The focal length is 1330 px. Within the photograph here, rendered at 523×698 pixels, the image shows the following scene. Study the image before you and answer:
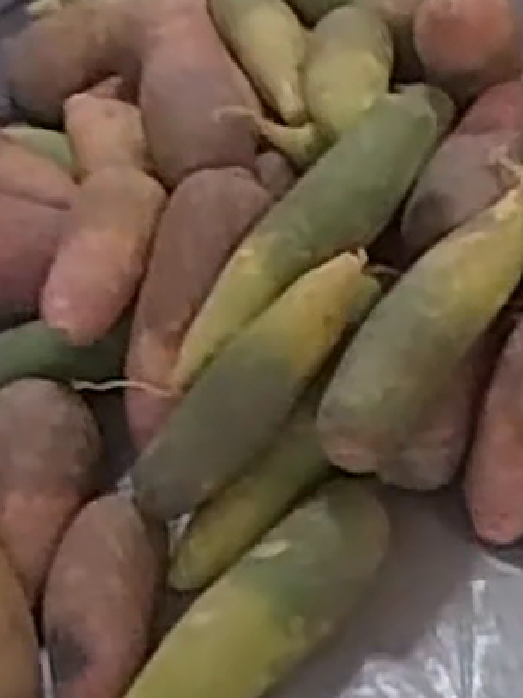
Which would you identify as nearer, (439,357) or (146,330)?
(439,357)

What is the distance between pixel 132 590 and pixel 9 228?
0.890ft

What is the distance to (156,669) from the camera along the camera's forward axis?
0.700 metres

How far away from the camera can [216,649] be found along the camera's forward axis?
0.706m

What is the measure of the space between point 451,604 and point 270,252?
224mm

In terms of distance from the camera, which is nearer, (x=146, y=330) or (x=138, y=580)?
(x=138, y=580)

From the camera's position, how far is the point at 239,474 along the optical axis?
75.4cm

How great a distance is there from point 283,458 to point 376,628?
10.5cm

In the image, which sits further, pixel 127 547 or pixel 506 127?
pixel 506 127

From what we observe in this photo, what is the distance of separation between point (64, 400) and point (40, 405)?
0.063 feet

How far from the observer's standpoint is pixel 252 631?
2.327ft

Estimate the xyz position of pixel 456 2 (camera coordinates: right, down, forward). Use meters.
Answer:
(0.129, -0.229, 0.857)

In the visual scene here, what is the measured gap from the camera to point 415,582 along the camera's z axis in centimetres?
75.4

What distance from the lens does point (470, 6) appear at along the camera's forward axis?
2.826 ft

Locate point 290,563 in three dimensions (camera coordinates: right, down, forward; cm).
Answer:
(1.6, 11.3, 71.7)

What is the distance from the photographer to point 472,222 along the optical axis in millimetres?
805

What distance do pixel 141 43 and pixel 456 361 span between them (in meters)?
0.343

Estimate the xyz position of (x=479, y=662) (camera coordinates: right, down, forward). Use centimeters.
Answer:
(11.7, 16.7, 72.4)

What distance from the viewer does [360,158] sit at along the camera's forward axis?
77.9cm

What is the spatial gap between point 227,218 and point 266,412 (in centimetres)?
14.8

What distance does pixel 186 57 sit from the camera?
2.957ft
